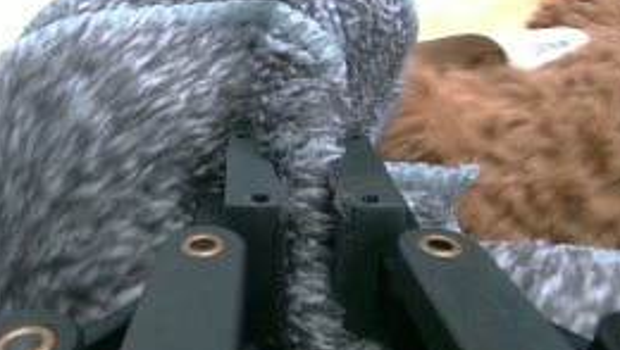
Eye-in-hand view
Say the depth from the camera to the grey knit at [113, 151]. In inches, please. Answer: I'd say 3.8 in.
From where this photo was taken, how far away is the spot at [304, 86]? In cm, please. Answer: Somewhere near 10.4 cm.
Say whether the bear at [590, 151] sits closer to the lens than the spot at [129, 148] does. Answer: No
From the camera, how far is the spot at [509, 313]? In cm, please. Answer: That's 6.4 cm.
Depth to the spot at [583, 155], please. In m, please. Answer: That's 0.173 m.
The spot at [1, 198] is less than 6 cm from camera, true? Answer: No
